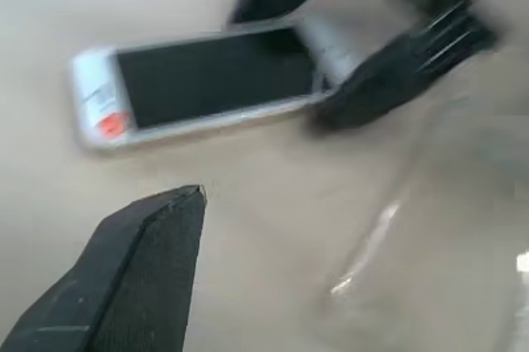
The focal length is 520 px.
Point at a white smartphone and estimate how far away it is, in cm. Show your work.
Position in the image: (143, 93)
Opposite edges: (75, 103), (358, 58)
Span in pixels = √((358 - 75)² + (103 - 58)²) = 287 px
Physical span ≈ 11.9 cm
Distance from the camera = focal length × physical span / span in pixels = 520 × 11.9 / 287 = 21.6 cm
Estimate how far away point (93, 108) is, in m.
0.193
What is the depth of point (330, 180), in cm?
19.0
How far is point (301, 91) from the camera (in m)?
0.213
